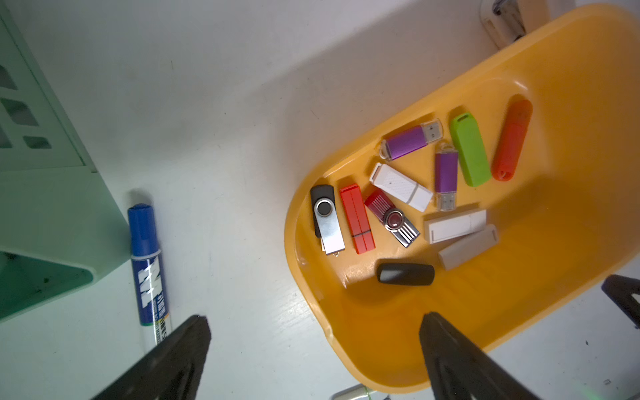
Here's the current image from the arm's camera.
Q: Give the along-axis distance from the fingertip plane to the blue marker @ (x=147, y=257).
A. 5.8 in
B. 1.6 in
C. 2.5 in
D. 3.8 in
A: C
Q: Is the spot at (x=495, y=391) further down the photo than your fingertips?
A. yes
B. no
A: A
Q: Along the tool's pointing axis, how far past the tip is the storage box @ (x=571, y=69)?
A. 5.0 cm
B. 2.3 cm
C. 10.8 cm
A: C
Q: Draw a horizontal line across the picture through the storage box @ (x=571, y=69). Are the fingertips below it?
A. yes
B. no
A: A
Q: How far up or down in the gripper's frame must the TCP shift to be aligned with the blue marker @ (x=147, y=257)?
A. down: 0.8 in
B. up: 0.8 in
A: A
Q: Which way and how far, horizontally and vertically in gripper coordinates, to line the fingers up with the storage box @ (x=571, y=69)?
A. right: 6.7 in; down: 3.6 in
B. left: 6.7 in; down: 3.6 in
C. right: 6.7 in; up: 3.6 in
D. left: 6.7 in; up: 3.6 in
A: C
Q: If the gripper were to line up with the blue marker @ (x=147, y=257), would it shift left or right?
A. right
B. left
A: B
